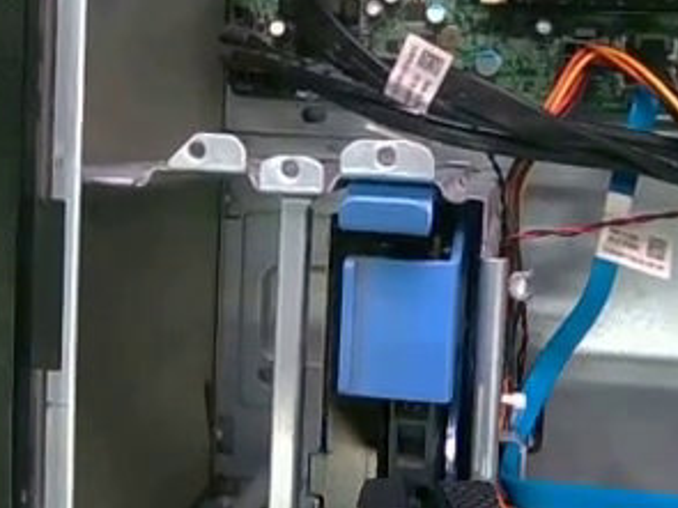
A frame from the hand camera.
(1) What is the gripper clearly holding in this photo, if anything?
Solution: Nothing that can be seen
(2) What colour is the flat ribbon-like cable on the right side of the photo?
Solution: The flat cable is blue.
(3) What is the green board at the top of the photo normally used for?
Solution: Connecting electronic components
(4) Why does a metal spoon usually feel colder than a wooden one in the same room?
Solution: Metal conducts heat away from your hand faster than wood does.
(5) How far away from the viewer does the blue drive caddy near column 407, row 322 sit? Report lengths in millimeters. Format: JSON
Solution: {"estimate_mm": 172}
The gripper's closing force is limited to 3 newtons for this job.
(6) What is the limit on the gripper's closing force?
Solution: The closing force is limited to 3 newtons.
